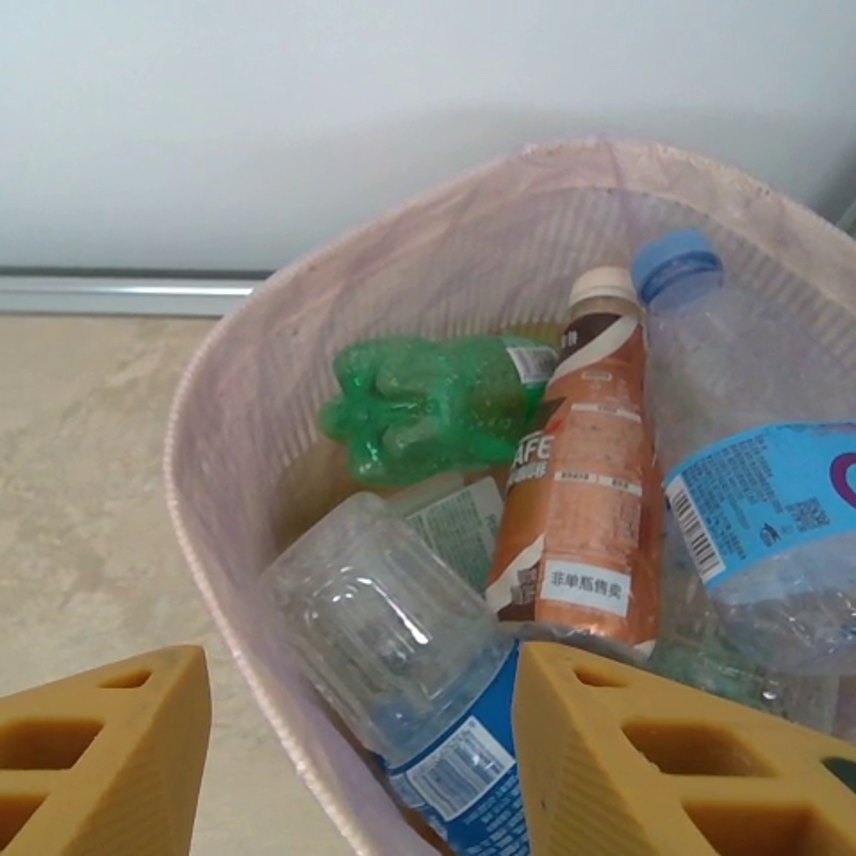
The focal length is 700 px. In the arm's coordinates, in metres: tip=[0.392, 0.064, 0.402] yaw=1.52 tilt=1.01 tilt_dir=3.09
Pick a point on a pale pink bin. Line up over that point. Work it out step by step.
Pale pink bin: at (193, 480)
Spot straight below the gripper: (367, 765)
Offset right in the image: about -0.053 m
Offset up in the image: about 0.077 m
Image right, in the arm's axes = (cos(yaw), sin(yaw)) = (cos(1.52), sin(1.52)) = (0.051, 0.999)
Image up, in the arm's axes = (-sin(yaw), cos(yaw)) = (-0.999, 0.051)
Move = offset right * image right + offset up * image up = -0.053 * (0.051, 0.999) + 0.077 * (-0.999, 0.051) = (-0.080, -0.049) m
Goal = tip + move = (0.392, 0.064) + (-0.080, -0.049) = (0.312, 0.015) m
Distance to move = sqrt((-0.080)^2 + (-0.049)^2) = 0.094 m
Lined up already (within 0.02 m)? 0.094 >= 0.02, so no
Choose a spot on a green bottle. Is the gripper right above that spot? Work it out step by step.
Green bottle: at (425, 405)
Spot straight below the gripper: (367, 765)
Offset right in the image: about 0.023 m
Offset up in the image: about 0.123 m
Image right, in the arm's axes = (cos(yaw), sin(yaw)) = (cos(1.52), sin(1.52)) = (0.051, 0.999)
Image up, in the arm's axes = (-sin(yaw), cos(yaw)) = (-0.999, 0.051)
Move = offset right * image right + offset up * image up = 0.023 * (0.051, 0.999) + 0.123 * (-0.999, 0.051) = (-0.122, 0.029) m
Goal = tip + move = (0.392, 0.064) + (-0.122, 0.029) = (0.270, 0.093) m
Distance to move = sqrt((-0.122)^2 + 0.029^2) = 0.125 m
Lined up (within 0.02 m)? 0.125 >= 0.02, so no
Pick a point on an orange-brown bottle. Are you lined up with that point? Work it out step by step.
Orange-brown bottle: at (585, 509)
Spot straight below the gripper: (367, 765)
Offset right in the image: about 0.076 m
Offset up in the image: about 0.081 m
Image right, in the arm's axes = (cos(yaw), sin(yaw)) = (cos(1.52), sin(1.52)) = (0.051, 0.999)
Image up, in the arm's axes = (-sin(yaw), cos(yaw)) = (-0.999, 0.051)
Move = offset right * image right + offset up * image up = 0.076 * (0.051, 0.999) + 0.081 * (-0.999, 0.051) = (-0.077, 0.080) m
Goal = tip + move = (0.392, 0.064) + (-0.077, 0.080) = (0.315, 0.144) m
Distance to move = sqrt((-0.077)^2 + 0.080^2) = 0.111 m
Lined up (within 0.02 m)? 0.111 >= 0.02, so no
